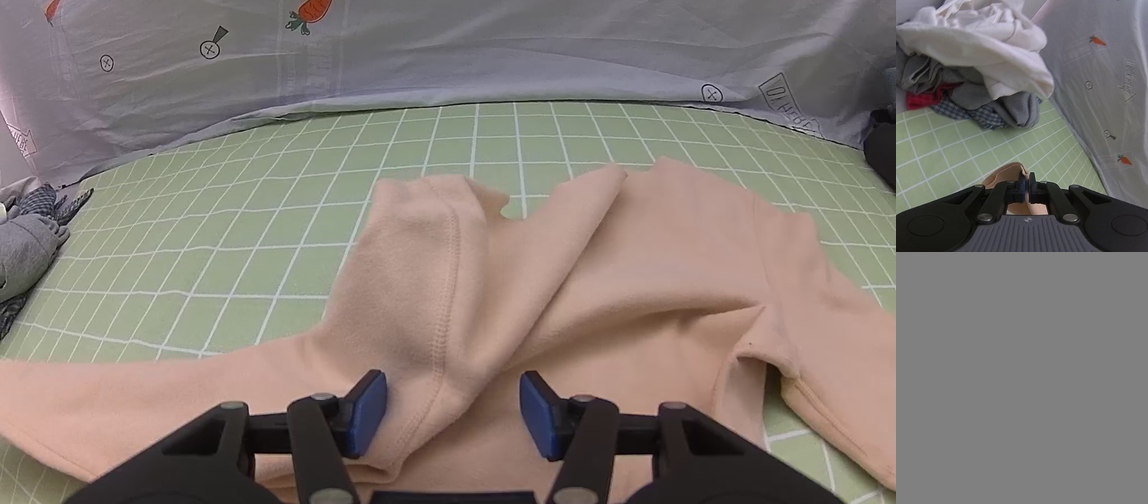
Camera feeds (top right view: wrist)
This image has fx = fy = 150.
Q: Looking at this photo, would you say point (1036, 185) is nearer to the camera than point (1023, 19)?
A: Yes
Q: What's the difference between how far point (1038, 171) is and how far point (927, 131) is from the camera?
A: Around 0.11 metres
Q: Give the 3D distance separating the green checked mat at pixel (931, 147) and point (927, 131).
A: Around 0.03 metres
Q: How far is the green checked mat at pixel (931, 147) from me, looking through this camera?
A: Around 0.21 metres
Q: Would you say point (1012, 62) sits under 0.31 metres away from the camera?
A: Yes
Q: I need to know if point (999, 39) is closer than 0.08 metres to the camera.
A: No
